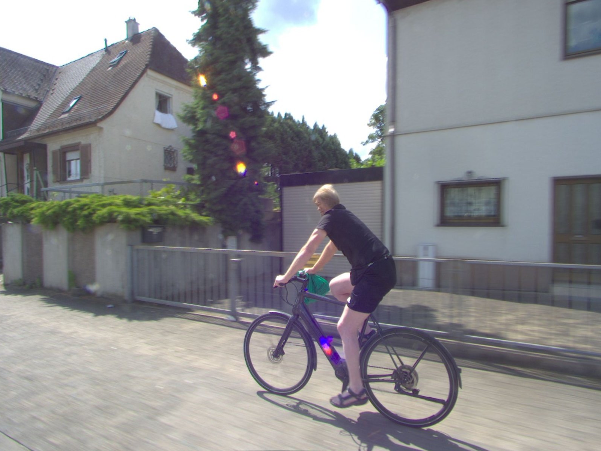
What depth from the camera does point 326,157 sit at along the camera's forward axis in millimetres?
20006

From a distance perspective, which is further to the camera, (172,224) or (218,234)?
(218,234)

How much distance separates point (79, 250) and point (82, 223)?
1.13m

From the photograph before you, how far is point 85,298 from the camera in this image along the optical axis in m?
6.82

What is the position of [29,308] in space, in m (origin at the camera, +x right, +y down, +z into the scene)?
(-4.75, 1.39, 6.15)

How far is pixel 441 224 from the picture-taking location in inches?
323

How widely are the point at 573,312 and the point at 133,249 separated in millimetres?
7270

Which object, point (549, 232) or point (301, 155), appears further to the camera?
point (301, 155)

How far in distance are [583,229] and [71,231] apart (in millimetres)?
9940

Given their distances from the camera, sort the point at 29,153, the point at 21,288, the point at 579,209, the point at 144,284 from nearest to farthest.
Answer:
1. the point at 144,284
2. the point at 579,209
3. the point at 21,288
4. the point at 29,153

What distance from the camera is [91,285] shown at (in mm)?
7287

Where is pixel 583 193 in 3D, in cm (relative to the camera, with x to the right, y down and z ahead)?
(525, -56, 724)

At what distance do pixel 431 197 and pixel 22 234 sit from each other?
957 centimetres

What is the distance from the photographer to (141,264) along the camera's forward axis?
676 centimetres

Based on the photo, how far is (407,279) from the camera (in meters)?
2.59

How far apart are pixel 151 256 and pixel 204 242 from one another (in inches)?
58.5

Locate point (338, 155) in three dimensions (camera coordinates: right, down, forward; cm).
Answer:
(212, -386, 2136)

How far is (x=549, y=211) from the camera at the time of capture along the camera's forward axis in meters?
7.25

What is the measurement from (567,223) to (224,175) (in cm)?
705

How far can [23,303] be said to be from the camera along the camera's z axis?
6.54 m

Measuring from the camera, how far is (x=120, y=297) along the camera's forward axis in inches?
262

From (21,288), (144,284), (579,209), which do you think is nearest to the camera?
(144,284)

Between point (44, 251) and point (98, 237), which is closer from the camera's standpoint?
point (98, 237)
